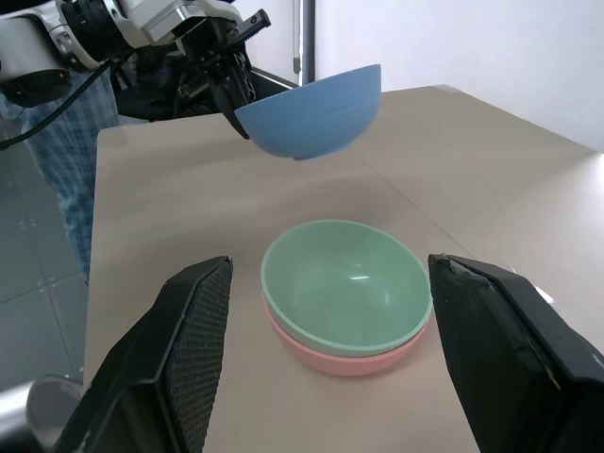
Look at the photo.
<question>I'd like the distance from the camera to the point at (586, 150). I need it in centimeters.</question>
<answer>around 63.4 cm</answer>
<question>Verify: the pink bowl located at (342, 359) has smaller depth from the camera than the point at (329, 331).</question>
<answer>yes</answer>
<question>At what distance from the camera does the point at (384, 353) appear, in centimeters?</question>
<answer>around 25.5 cm</answer>
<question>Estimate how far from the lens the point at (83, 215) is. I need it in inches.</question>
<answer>around 37.9 in</answer>
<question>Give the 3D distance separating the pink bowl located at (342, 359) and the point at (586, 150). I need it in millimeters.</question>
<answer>around 643 mm</answer>
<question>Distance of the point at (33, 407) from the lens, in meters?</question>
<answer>around 0.351 m</answer>
